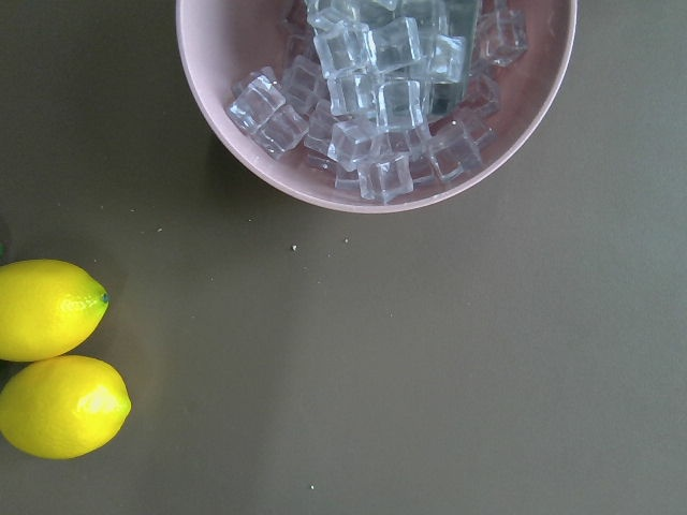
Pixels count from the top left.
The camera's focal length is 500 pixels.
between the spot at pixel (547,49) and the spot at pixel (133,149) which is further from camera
the spot at pixel (133,149)
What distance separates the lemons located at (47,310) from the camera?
312 mm
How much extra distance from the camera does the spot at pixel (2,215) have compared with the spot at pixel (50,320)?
52 mm
